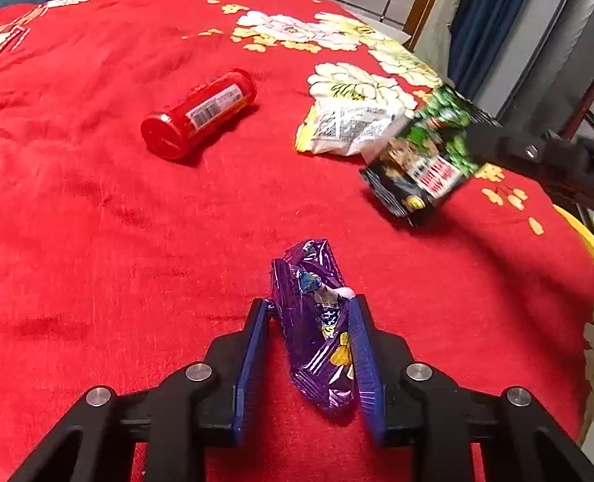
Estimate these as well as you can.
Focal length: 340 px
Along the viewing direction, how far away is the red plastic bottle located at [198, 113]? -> 18.0 centimeters
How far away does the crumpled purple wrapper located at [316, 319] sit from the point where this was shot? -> 11.8 centimeters
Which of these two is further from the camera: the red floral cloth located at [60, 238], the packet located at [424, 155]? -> the packet
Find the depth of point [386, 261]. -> 17.1 centimeters
